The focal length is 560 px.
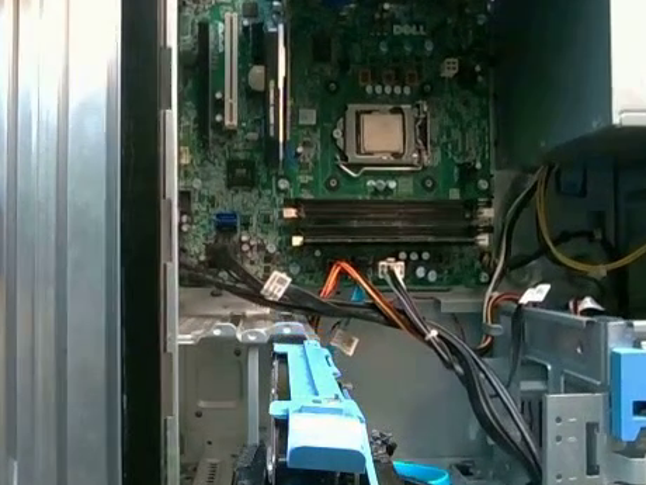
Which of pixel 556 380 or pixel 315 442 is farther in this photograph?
pixel 556 380

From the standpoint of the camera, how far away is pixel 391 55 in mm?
441

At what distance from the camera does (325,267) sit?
428mm

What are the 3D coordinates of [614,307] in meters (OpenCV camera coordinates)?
(0.225, 0.050, 0.443)

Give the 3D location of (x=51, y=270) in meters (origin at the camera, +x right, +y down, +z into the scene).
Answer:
(-0.213, 0.022, 0.421)

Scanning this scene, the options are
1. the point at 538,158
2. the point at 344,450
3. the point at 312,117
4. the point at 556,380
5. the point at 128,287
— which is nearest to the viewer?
the point at 344,450

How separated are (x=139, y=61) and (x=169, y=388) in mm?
161

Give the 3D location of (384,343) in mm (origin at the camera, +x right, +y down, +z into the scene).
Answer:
(49, 82, 455)

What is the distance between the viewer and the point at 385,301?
1.254ft

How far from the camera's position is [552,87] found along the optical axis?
1.221 feet

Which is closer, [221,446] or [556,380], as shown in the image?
[556,380]

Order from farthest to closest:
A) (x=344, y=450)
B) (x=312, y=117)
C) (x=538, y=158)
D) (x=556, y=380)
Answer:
(x=312, y=117), (x=538, y=158), (x=556, y=380), (x=344, y=450)

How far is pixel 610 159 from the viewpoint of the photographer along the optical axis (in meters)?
0.430

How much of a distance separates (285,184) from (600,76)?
0.217 metres

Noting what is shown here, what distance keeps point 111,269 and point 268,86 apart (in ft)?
0.623

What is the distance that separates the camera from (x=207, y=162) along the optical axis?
1.384 feet

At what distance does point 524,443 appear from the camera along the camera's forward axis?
0.338 m

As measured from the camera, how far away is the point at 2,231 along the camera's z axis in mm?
417

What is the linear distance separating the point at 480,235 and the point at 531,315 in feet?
0.247

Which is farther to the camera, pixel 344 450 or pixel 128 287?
pixel 128 287

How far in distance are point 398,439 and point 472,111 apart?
10.58 inches

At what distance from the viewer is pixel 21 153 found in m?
0.420

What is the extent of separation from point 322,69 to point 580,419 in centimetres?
29.8
